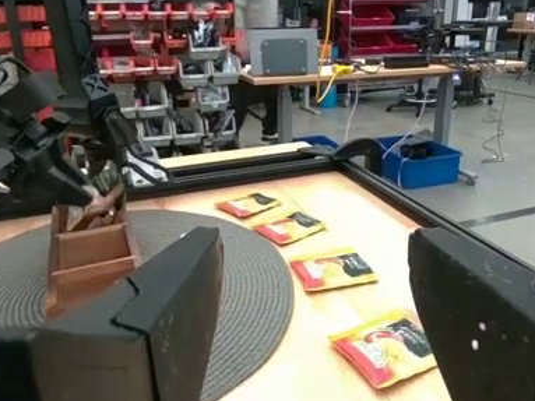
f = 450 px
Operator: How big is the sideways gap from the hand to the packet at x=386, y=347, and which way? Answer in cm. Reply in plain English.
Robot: The lateral offset of the packet at x=386, y=347 from the gripper fingertips is 8cm right.
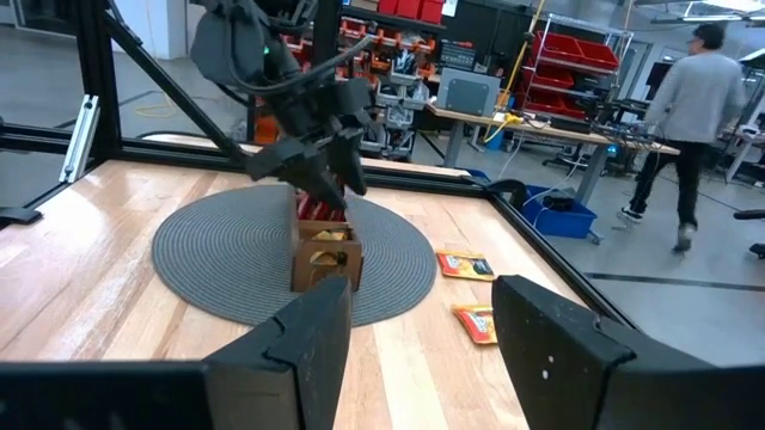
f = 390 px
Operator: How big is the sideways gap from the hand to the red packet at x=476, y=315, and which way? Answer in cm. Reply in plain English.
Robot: The lateral offset of the red packet at x=476, y=315 from the gripper fingertips is 9cm right.
